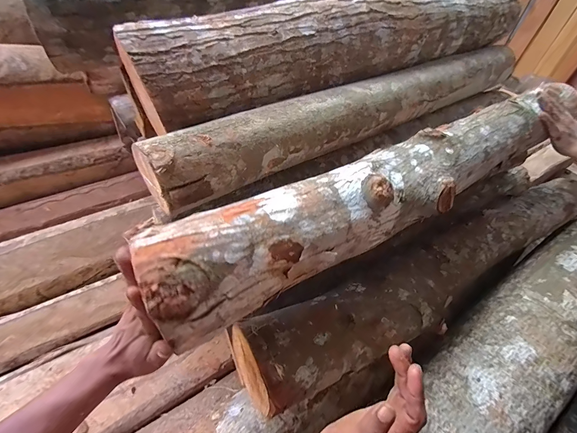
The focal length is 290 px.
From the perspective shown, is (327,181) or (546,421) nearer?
(327,181)

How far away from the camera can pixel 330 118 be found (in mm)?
538

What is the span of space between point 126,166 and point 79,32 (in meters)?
0.576

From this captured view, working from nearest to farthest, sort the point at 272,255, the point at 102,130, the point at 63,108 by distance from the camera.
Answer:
1. the point at 272,255
2. the point at 63,108
3. the point at 102,130

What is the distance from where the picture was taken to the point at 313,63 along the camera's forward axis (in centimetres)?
55.7

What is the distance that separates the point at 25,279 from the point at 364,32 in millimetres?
1050

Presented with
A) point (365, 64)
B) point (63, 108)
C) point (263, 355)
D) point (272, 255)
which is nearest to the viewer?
point (272, 255)

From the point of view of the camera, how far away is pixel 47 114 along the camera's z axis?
0.939 metres

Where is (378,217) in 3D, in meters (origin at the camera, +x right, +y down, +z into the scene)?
(0.144, 0.001, 0.445)

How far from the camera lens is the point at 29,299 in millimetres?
808

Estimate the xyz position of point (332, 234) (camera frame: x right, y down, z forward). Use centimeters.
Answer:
(6.4, 2.6, 41.2)

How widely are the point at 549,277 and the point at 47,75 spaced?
58.02 inches

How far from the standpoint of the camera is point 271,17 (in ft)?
1.715

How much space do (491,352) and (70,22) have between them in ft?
3.258

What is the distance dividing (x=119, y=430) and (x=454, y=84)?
1145mm

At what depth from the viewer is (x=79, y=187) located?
38.55 inches

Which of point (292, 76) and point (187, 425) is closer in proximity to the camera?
point (292, 76)

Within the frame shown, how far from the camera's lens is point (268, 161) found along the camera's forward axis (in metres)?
0.493

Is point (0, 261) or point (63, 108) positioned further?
point (63, 108)

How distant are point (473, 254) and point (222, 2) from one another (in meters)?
0.780

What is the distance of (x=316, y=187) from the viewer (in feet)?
1.418

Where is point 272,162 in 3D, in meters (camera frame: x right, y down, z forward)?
(-0.027, -0.095, 0.500)

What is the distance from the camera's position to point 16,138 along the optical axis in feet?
3.103
